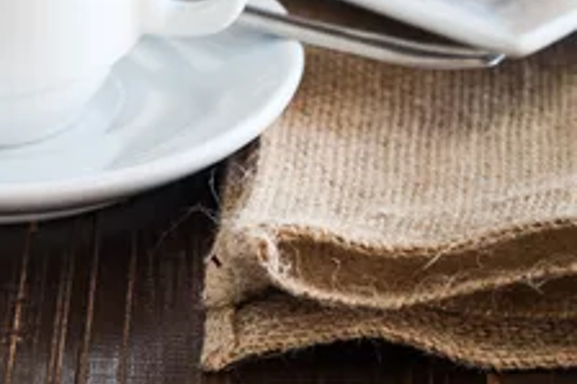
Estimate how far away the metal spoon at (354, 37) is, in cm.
92.8
